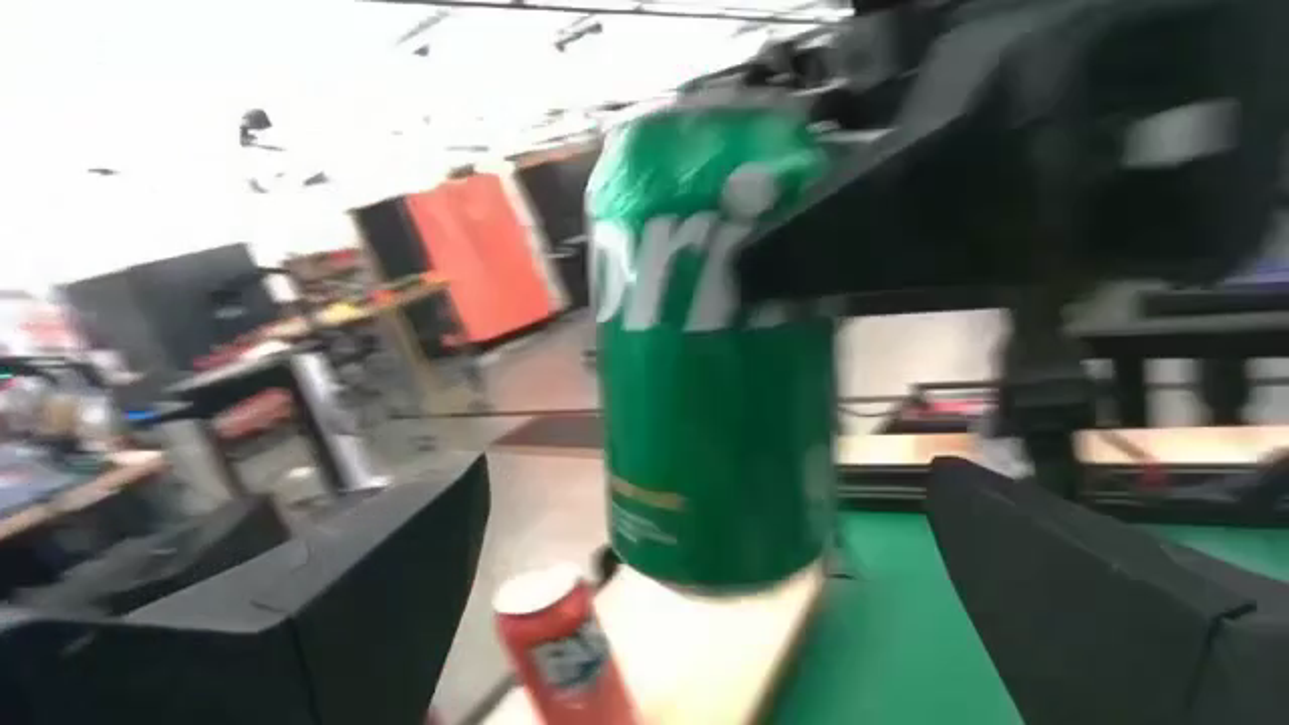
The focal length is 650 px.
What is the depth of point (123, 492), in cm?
234.8
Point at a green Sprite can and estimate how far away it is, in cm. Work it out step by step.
Location: (718, 401)
Endpoints: (702, 97), (722, 590)
Size in the image = sqrt((722 - 702)^2 + (590 - 97)^2) = 493 px
Physical size: about 11.9 cm
Depth = focal length * physical size / size in the image = 650 * 11.9 / 493 = 15.7 cm
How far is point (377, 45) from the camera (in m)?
4.607
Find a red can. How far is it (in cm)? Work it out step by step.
Location: (552, 635)
Endpoints: (517, 670), (605, 639)
Size in the image = sqrt((605 - 517)^2 + (670 - 639)^2) = 93 px
Physical size: about 5.9 cm
Depth = focal length * physical size / size in the image = 650 * 5.9 / 93 = 41.2 cm
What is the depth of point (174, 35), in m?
3.851
